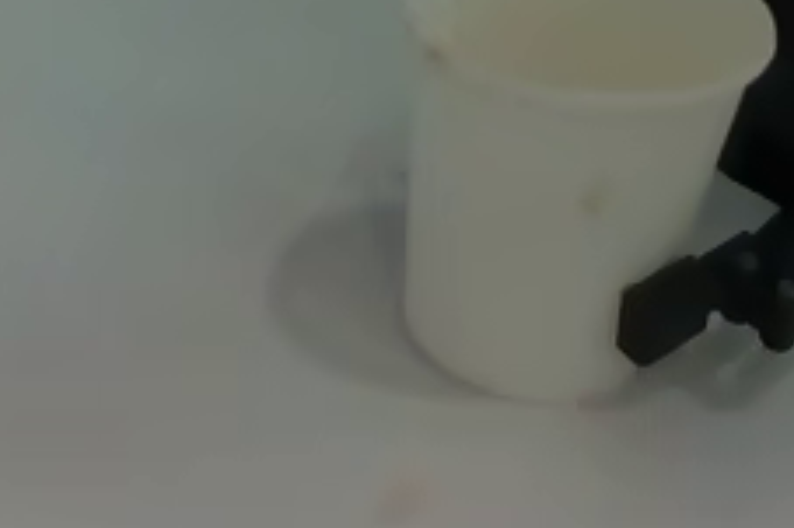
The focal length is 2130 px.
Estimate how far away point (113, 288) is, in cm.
45.7
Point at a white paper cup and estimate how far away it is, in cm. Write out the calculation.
Position in the image: (596, 54)
Edges: (410, 162), (715, 162)
Size in the image = 715 - 410 = 305 px
Actual size ≈ 6.0 cm
Depth = focal length * actual size / size in the image = 2130 * 6.0 / 305 = 41.9 cm
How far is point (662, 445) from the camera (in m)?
0.431
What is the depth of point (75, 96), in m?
0.526
